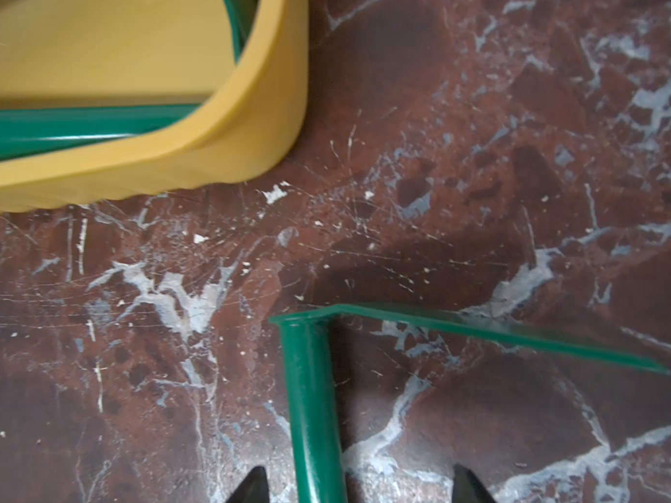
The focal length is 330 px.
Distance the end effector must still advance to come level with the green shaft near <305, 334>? 2.4 in
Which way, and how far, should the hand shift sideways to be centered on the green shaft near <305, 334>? 1.0 in left
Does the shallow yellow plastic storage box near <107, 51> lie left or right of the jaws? Left
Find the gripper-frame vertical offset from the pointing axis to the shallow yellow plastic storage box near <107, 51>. 4.8 in up
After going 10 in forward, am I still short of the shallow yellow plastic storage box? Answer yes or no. No
